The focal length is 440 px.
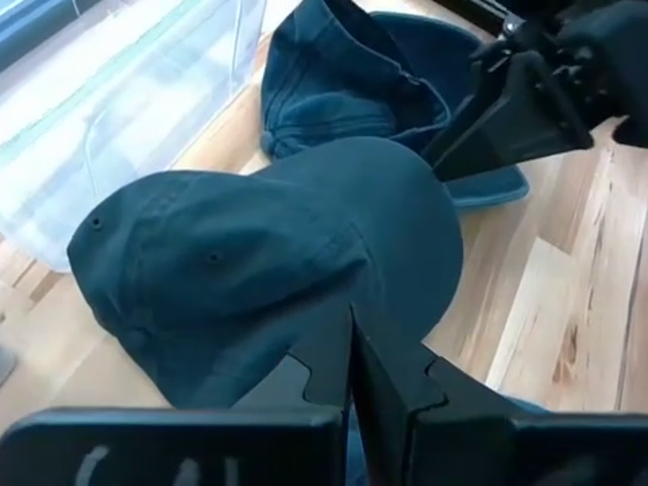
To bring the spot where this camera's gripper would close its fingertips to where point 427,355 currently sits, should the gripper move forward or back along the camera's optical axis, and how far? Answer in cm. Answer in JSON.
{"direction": "back", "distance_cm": 3.5}

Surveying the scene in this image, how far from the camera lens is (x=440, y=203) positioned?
11.78 inches

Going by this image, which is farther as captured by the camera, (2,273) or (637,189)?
(637,189)

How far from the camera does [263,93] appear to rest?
0.34 m

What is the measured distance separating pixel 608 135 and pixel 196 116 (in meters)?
0.39

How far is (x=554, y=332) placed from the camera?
1.071 ft

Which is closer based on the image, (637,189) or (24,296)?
(24,296)

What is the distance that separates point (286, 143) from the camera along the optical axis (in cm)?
32.6

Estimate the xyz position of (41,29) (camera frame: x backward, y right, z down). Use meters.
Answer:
(-0.324, -0.214, -0.162)

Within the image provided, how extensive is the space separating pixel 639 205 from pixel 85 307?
45.9cm

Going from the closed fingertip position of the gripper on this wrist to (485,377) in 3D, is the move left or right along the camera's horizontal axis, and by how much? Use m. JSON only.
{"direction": "right", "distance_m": 0.103}

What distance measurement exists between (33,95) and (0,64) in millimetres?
33

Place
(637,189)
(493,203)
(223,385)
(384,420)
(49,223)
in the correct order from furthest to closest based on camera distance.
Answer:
(637,189), (493,203), (49,223), (223,385), (384,420)

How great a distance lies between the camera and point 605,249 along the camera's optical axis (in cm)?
37.0

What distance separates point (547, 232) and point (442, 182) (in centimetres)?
12.4

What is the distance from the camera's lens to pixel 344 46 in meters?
0.34

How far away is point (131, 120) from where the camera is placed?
0.32 metres

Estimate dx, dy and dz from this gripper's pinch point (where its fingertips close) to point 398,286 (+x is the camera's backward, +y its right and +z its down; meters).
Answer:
(-0.156, 0.037, 0.006)

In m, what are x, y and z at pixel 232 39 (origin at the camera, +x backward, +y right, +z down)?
(-0.373, -0.078, -0.174)

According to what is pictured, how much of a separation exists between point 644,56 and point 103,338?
12.04 inches

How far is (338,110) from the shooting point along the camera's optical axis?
1.135 feet

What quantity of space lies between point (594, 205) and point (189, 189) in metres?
0.35

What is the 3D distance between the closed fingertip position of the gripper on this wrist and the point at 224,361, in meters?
0.15

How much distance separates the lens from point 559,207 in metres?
0.38

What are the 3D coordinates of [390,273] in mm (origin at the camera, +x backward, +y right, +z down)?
(-260, 39, 18)

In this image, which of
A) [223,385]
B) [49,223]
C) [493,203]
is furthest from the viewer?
[493,203]

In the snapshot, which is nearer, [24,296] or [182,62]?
[24,296]
